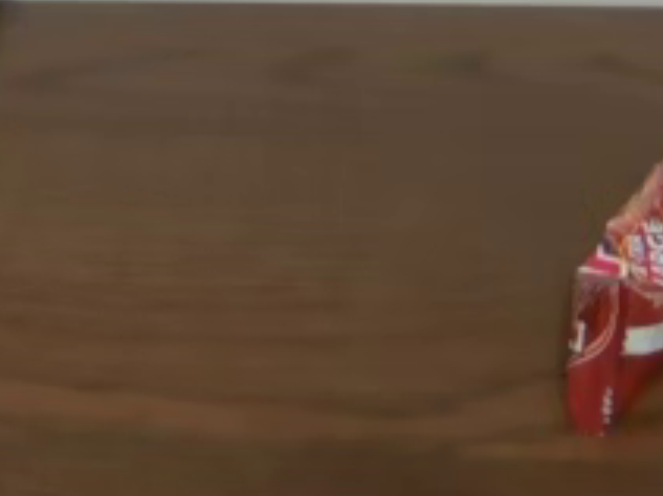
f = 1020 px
the spot at 579,249 observed depth (cm) ... 42.0
the spot at 589,403 observed depth (cm) ... 34.2
the spot at 42,393 observed depth (cm) ... 33.6
